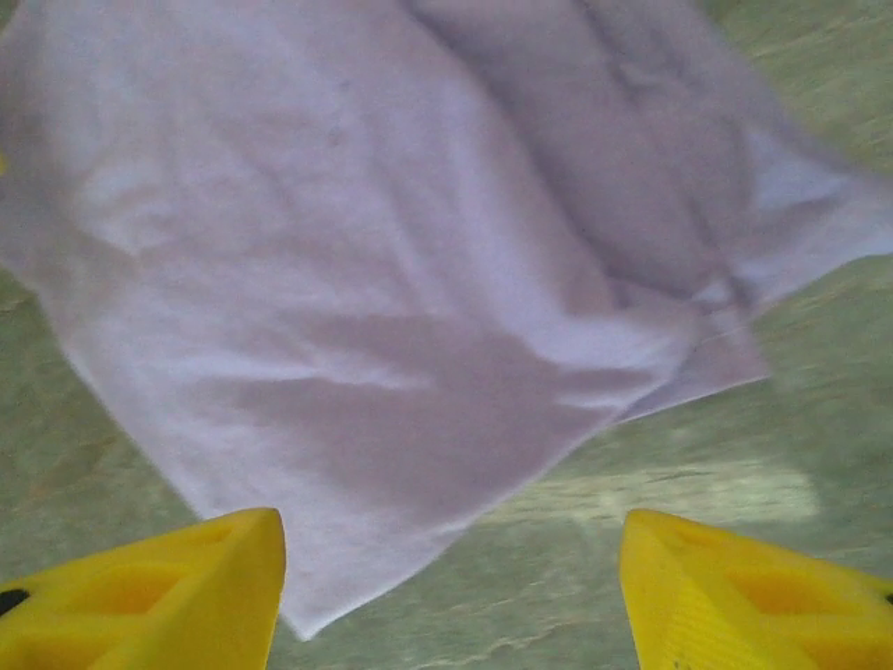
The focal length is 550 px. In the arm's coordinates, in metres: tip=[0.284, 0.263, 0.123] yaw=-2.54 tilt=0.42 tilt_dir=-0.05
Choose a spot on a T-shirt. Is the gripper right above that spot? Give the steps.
T-shirt: pixel (349, 279)
Spot straight below the gripper: (555, 375)
Offset right in the image ≈ -0.078 m
Offset up in the image ≈ 0.031 m
Image right, in the arm's axes = (cos(yaw), sin(yaw)) = (cos(-2.54), sin(-2.54)) = (-0.824, -0.566)
Image up, in the arm's axes = (-sin(yaw), cos(yaw)) = (0.566, -0.824)
Move = offset right · image right + offset up · image up = -0.078 · (-0.824, -0.566) + 0.031 · (0.566, -0.824) = (0.082, 0.019) m
Target = tip + move = (0.284, 0.263) + (0.082, 0.019) = (0.366, 0.282) m
Length of the move = √(0.082² + 0.019²) = 0.084 m
Lined up (within 0.02 m)? 0.084 ≥ 0.02, so no
